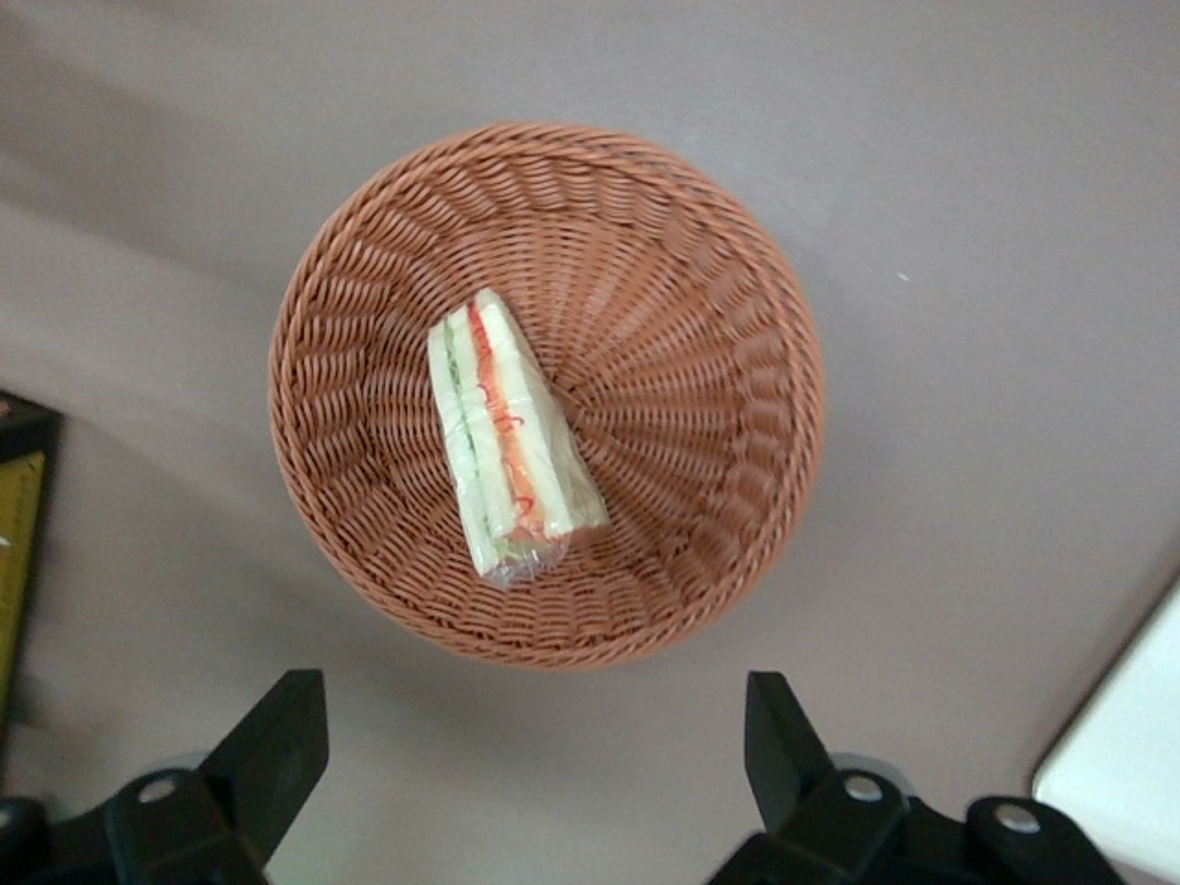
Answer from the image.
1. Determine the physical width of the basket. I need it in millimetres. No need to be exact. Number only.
291
